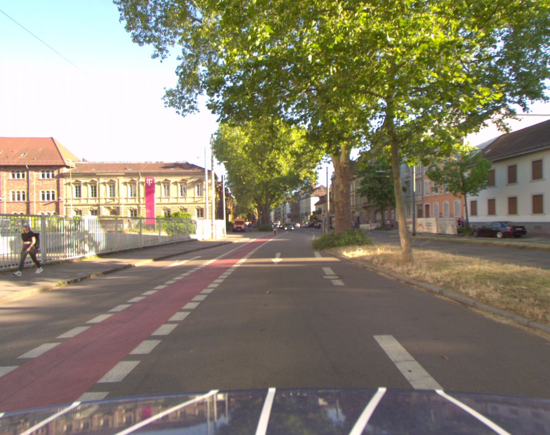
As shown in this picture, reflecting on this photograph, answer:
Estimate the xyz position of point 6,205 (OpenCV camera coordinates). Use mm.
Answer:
(-43364, -1927, 52396)

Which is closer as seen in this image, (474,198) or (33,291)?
(33,291)

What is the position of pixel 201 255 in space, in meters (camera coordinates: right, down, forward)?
(-4.17, 2.17, 18.31)

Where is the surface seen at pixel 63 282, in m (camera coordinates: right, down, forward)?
(-6.39, 1.98, 9.77)

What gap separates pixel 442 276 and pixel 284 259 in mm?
7567

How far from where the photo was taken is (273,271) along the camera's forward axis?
11.1 metres

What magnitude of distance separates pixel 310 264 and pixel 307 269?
4.09 feet

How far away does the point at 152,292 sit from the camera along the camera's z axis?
327 inches

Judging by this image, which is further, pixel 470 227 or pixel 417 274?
pixel 470 227

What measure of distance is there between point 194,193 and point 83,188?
18054mm

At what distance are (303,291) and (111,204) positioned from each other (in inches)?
2120

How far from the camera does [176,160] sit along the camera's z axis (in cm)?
5938

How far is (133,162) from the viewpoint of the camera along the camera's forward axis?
5871 centimetres

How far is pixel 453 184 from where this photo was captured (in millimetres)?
33297

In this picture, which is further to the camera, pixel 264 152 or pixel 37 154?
pixel 37 154

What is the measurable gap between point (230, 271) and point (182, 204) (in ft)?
150

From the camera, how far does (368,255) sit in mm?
13192

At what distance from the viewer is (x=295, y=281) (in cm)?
901

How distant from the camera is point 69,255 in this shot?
16.2 metres

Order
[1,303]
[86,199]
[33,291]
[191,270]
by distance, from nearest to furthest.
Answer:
[1,303], [33,291], [191,270], [86,199]

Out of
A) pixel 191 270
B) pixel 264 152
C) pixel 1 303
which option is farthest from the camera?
pixel 264 152

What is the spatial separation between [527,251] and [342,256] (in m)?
10.1

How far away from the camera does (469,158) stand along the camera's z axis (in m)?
34.8
